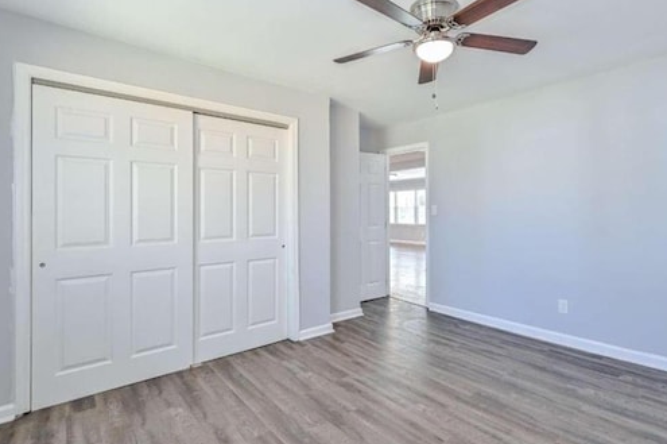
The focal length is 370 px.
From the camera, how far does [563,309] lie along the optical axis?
337 centimetres

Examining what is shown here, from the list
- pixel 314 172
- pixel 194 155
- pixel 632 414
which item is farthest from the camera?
pixel 314 172

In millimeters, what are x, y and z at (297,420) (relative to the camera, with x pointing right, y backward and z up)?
(-206, -2329, -1185)

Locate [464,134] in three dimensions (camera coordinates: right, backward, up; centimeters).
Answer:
(155, -419, 104)

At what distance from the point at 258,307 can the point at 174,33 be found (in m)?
2.33

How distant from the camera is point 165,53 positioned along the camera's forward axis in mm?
2848

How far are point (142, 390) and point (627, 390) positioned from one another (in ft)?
11.1

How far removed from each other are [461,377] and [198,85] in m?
3.09

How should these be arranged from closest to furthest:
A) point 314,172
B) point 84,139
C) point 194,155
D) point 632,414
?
point 632,414, point 84,139, point 194,155, point 314,172

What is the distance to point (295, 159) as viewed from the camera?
3.61 m

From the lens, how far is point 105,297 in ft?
9.10

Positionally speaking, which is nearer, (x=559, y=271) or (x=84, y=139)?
(x=84, y=139)

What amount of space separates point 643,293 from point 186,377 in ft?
12.1

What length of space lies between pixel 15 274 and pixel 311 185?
2.26 m

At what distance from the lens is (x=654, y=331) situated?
9.20 ft

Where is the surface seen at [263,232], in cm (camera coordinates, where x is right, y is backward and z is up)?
(-64, -356, -9)

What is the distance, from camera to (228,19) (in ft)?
7.61

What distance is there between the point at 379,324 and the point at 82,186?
3.00 m

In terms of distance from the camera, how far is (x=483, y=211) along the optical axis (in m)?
4.04

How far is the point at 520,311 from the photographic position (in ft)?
12.2

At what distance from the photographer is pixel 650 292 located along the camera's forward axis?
2817 mm

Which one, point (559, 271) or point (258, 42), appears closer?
point (258, 42)

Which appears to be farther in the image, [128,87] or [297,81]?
[297,81]
